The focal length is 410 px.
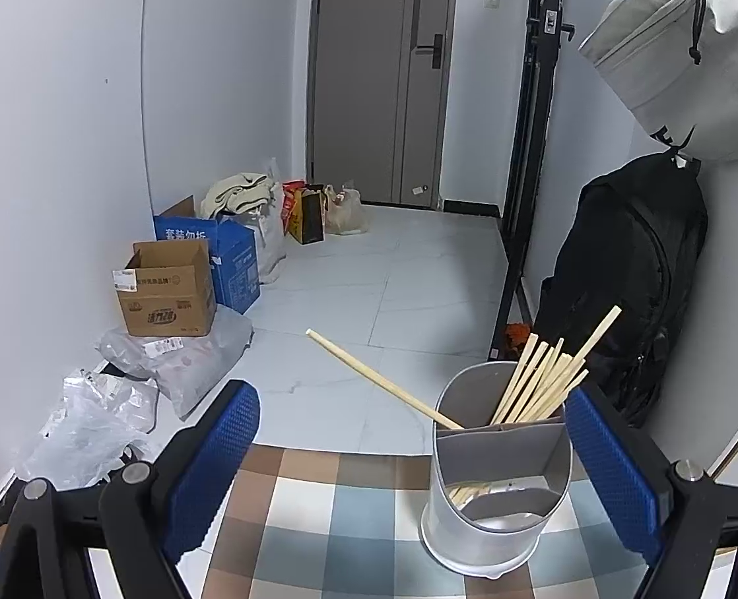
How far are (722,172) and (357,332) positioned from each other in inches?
45.03

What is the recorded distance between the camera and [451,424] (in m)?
0.288

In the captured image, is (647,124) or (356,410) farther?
(356,410)

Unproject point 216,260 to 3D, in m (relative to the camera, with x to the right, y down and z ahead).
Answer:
(-0.481, -0.118, 1.212)

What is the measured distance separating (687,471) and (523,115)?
2.184 metres

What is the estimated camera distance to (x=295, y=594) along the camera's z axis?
0.285 metres

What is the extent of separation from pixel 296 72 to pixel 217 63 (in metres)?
0.893

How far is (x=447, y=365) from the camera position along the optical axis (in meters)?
1.204

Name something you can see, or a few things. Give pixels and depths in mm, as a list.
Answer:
- checked cloth [339, 575]: 307 mm
- holder [494, 496]: 268 mm

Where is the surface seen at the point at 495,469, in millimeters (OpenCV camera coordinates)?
(102, 143, 307)

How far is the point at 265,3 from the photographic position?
1578 mm

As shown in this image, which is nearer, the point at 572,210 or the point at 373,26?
the point at 572,210

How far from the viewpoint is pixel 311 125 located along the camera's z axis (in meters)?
2.357

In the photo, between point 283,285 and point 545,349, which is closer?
point 545,349

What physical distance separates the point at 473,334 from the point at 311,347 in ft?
1.759

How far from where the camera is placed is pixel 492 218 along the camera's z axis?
2.393 metres

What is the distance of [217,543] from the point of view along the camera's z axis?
1.054 ft

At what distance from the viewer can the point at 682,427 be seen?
398mm
